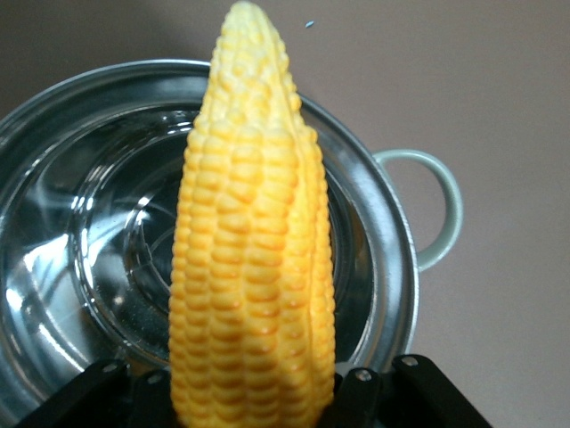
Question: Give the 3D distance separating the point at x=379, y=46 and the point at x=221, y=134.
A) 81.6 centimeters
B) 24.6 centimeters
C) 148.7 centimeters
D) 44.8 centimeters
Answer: B)

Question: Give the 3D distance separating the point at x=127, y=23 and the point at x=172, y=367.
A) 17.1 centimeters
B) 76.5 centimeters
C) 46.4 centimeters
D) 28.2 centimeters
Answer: D)

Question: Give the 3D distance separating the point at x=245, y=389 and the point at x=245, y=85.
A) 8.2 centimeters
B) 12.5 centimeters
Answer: A)

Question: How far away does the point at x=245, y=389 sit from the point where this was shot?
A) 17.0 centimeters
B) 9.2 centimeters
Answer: B)

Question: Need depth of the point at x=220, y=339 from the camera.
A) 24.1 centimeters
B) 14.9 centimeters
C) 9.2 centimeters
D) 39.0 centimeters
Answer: C)

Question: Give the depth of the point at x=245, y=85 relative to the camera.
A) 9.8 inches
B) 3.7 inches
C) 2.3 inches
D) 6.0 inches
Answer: B)

